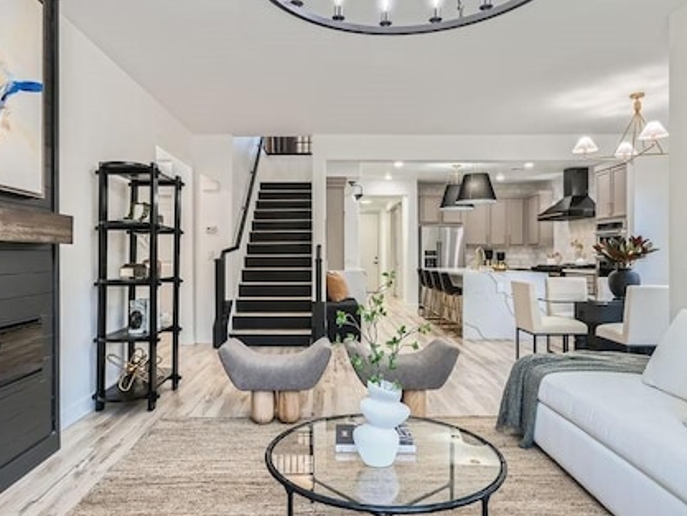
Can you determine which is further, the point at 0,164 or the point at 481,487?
the point at 0,164

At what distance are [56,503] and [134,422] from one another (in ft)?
3.82

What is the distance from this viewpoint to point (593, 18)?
367cm

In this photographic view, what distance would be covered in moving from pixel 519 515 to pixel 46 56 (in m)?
3.49

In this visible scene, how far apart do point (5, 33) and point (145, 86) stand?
235 cm

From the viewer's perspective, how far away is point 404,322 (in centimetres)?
890

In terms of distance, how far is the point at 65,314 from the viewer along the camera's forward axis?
332cm

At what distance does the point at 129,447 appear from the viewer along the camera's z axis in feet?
9.93

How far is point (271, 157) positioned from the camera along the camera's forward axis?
10594 mm

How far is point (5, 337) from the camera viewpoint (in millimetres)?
2474

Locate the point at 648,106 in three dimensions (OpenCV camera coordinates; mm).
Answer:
(3236, -1615, 5822)

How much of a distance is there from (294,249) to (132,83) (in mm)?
4097

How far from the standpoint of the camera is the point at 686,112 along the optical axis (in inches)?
144

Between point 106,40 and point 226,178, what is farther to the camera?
point 226,178

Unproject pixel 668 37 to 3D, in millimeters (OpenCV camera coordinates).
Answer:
(2348, -1606, 3995)

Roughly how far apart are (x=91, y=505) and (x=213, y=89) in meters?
3.82

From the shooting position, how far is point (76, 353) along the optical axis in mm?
3499

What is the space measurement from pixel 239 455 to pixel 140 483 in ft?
1.99

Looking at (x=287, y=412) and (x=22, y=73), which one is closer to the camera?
(x=22, y=73)

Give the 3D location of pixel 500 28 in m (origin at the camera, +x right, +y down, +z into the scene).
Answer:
(1.08, -1.60, 3.74)

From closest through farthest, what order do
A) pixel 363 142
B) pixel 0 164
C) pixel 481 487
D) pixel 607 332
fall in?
1. pixel 481 487
2. pixel 0 164
3. pixel 607 332
4. pixel 363 142

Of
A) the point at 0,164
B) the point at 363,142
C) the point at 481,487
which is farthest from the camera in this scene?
the point at 363,142

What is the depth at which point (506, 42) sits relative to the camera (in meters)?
3.97
